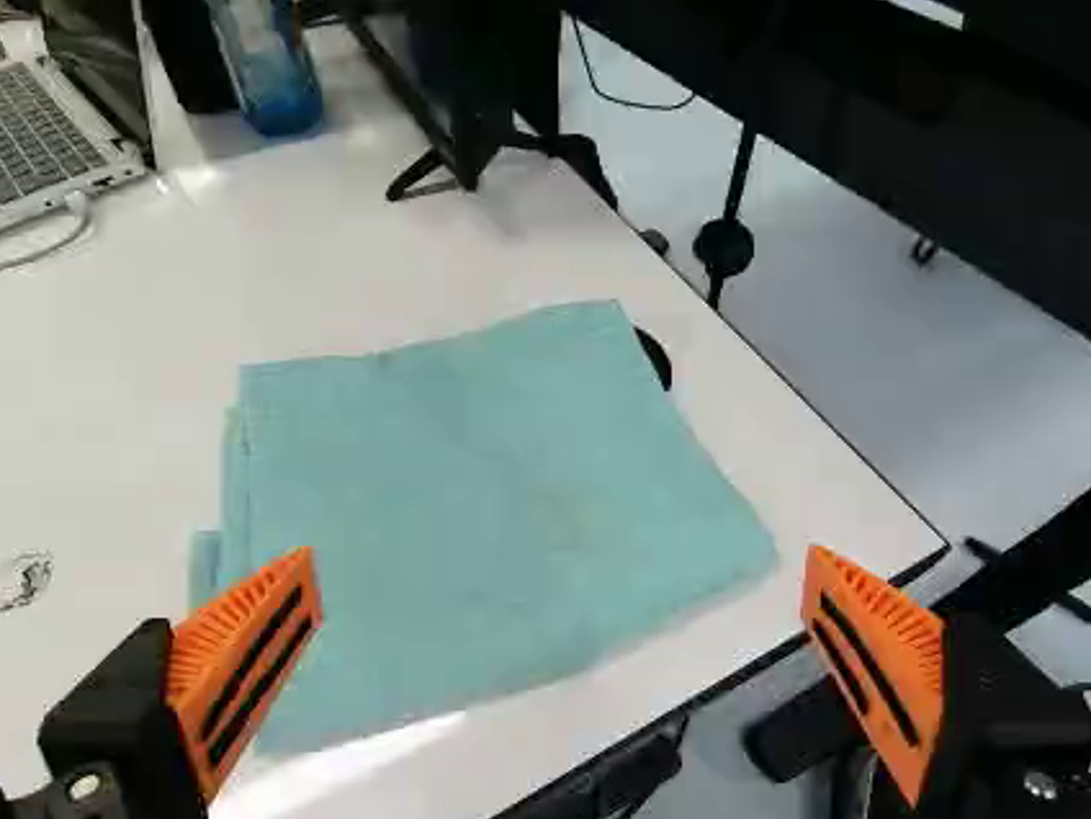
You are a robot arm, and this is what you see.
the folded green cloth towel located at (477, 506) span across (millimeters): 250
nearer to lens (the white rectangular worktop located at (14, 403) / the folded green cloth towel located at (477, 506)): folded green cloth towel
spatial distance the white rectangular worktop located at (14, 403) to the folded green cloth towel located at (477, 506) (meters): 0.297
